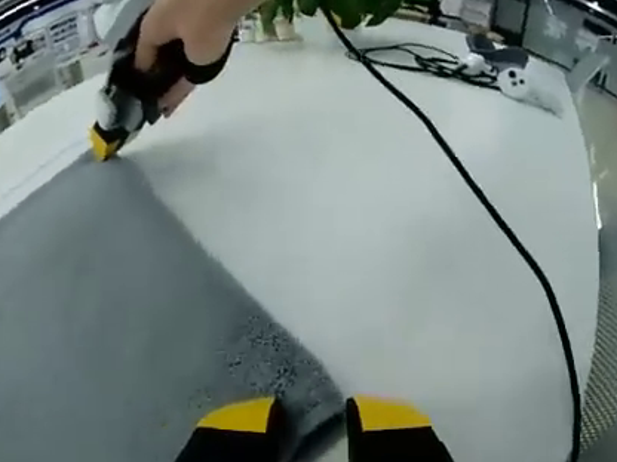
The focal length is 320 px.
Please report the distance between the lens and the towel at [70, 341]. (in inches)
5.4 inches.
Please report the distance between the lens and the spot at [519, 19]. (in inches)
148.8 inches.
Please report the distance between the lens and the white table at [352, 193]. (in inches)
8.8 inches.
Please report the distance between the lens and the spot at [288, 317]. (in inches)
6.0 inches.
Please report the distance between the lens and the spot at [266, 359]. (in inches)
5.3 inches.
